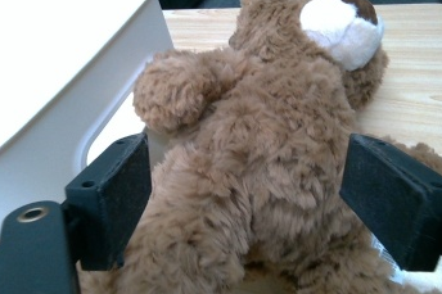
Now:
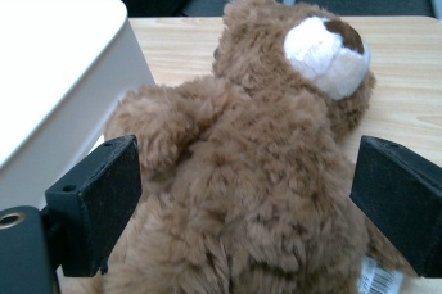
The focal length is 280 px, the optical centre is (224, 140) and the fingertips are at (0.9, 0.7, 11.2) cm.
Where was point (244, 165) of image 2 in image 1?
[264, 115]
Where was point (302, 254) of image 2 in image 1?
[320, 193]
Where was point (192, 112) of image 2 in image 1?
[215, 70]
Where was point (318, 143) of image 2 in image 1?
[333, 101]
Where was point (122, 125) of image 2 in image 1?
[152, 78]
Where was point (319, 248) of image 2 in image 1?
[335, 190]
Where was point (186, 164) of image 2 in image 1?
[210, 118]
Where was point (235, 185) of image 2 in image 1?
[257, 131]
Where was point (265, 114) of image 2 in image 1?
[283, 75]
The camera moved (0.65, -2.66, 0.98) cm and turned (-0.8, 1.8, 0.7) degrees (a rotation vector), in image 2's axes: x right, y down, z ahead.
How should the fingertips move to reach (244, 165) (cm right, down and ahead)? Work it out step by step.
In image 1: (264, 115)
Lens distortion: small
Corrected for the turn = (264, 115) rotated by (0.8, -1.8, -0.7) degrees = (255, 111)
Disparity in y = 111 - 165 = -54 px
Pixels from centre = 111 - 140 = -29 px
Depth = (focal length · move down - pixels from centre · move ahead) / disparity = (280 · (-2.66) - (-29) · 0.98) / (-54) = (-744.8 - (-28.42)) / (-54) = -716.38 / (-54) = 13.3 cm
Right of the camera = (x - centre x) · depth / focal length = (244 - 224) · 13.3 / 280 = 0.9 cm
Down from the camera = (y - centre y) · depth / focal length = (165 - 140) · 13.3 / 280 = 1.2 cm
From the fingertips = (right, down, depth) - fingertips = (0.9, 1.2, 13.3) - (0.9, 0.7, 11.2) = (0.0, 0.5, 2.1) cm
Between the fingers? no
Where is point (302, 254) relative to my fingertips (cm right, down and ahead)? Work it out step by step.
In image 1: (320, 193)
Lens distortion: small
Corrected for the turn = (320, 193) rotated by (0.8, -1.8, -0.7) degrees = (311, 187)
Disparity in y = 187 - 254 = -67 px
Pixels from centre = 187 - 140 = 47 px
Depth = (focal length · move down - pixels from centre · move ahead) / disparity = (280 · (-2.66) - 47 · 0.98) / (-67) = (-744.8 - 46.06) / (-67) = -790.86 / (-67) = 11.8 cm
Right of the camera = (x - centre x) · depth / focal length = (302 - 224) · 11.8 / 280 = 3.3 cm
Down from the camera = (y - centre y) · depth / focal length = (254 - 140) · 11.8 / 280 = 4.8 cm
From the fingertips = (right, down, depth) - fingertips = (3.3, 4.8, 11.8) - (0.9, 0.7, 11.2) = (2.4, 4.1, 0.6) cm
Between the fingers? no
